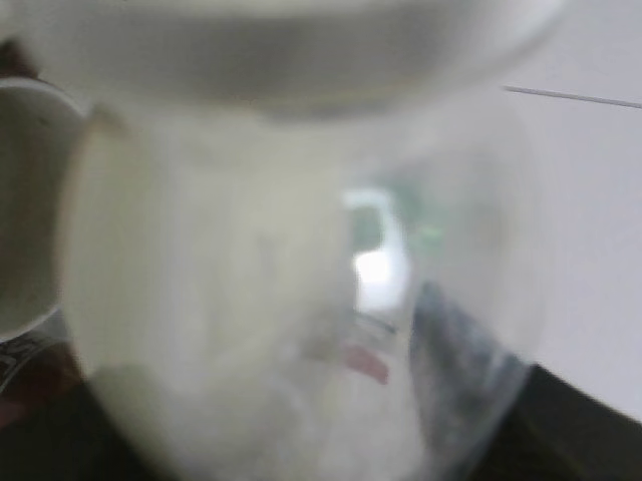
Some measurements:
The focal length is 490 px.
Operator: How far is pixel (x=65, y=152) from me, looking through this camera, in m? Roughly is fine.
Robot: 0.17
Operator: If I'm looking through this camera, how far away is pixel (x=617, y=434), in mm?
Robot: 65
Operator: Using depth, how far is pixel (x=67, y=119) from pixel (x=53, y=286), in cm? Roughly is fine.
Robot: 5
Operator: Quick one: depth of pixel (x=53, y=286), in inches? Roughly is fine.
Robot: 6
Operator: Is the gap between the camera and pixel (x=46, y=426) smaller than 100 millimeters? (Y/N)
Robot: Y
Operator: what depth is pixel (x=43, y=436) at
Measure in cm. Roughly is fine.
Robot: 7
